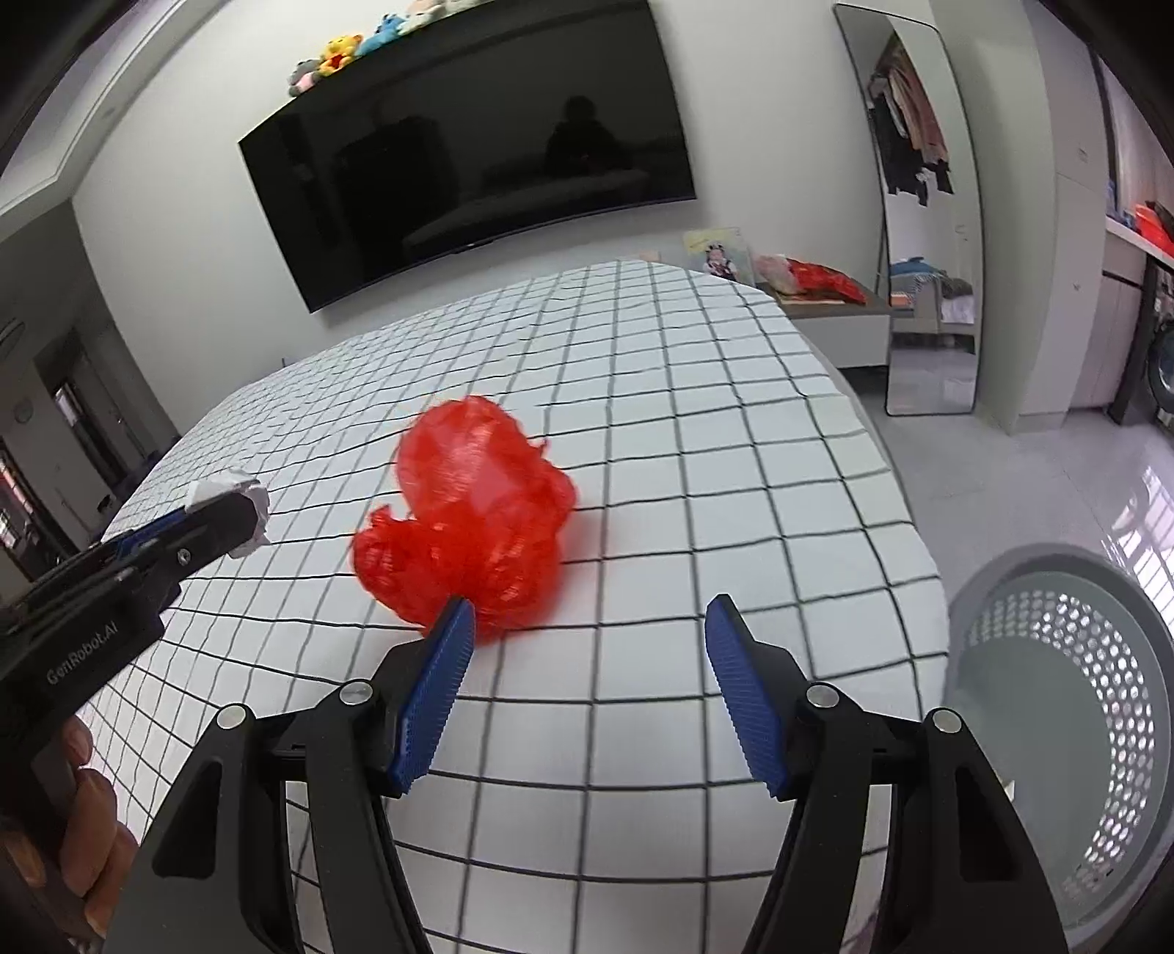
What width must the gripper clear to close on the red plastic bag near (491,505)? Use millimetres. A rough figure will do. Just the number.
84
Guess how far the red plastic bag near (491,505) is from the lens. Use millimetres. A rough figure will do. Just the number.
187
